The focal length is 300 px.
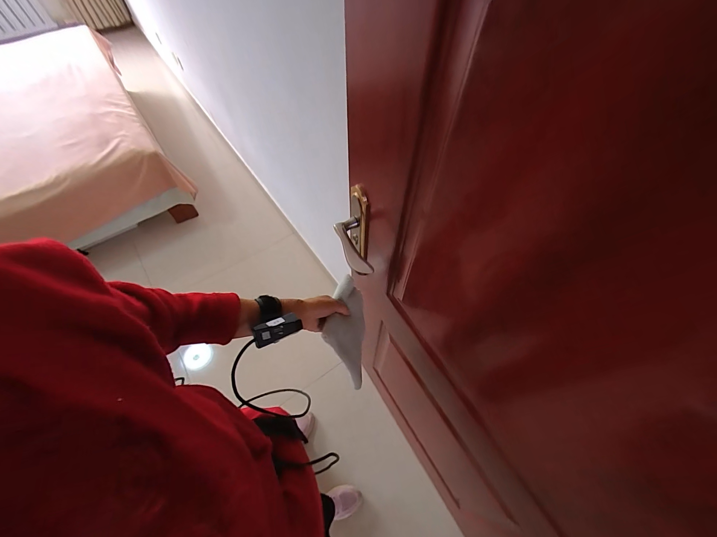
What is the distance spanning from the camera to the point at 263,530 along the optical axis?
259 mm

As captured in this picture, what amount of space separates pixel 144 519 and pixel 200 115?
8.310 ft

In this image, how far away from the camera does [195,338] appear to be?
0.42m

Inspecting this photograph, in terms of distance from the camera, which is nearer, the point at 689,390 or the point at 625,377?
the point at 689,390

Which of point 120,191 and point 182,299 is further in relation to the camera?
point 120,191

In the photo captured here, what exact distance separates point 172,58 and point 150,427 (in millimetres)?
2722

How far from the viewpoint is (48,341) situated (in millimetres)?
168

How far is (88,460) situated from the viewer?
168mm

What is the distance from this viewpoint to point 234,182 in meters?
1.99

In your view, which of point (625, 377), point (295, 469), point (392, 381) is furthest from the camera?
point (392, 381)

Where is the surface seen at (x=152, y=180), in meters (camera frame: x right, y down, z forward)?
(-1.008, -0.433, 1.478)

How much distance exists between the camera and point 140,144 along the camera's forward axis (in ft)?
4.75

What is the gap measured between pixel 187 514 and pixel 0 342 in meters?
0.15

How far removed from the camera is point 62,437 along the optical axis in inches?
6.41

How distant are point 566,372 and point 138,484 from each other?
99.8cm

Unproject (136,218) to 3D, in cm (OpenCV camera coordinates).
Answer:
(-113.7, -25.5, 155.0)

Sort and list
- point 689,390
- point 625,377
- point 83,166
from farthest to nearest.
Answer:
point 83,166 → point 625,377 → point 689,390

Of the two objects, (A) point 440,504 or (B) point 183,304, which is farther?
(A) point 440,504

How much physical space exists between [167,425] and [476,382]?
1.13m

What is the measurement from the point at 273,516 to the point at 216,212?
1.91 meters

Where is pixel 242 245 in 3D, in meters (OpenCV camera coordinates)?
(-0.648, -0.130, 1.687)

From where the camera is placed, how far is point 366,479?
1224mm

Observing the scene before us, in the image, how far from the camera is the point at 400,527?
111.5 centimetres
